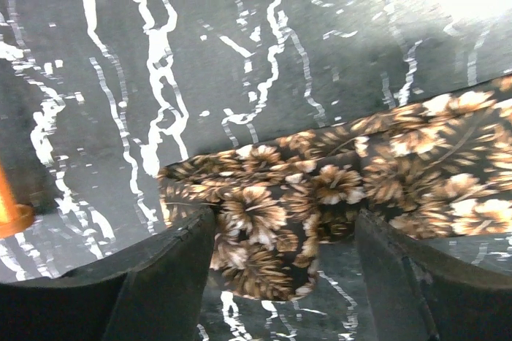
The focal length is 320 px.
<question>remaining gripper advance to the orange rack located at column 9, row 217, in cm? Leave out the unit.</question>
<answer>5.5</answer>
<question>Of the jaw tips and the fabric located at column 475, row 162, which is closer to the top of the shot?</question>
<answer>the fabric located at column 475, row 162</answer>
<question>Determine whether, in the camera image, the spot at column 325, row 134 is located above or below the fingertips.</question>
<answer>above</answer>
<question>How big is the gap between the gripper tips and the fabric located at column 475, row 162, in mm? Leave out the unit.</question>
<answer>84</answer>
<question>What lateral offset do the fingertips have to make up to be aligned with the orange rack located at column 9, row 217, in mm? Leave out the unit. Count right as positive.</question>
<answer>-224</answer>
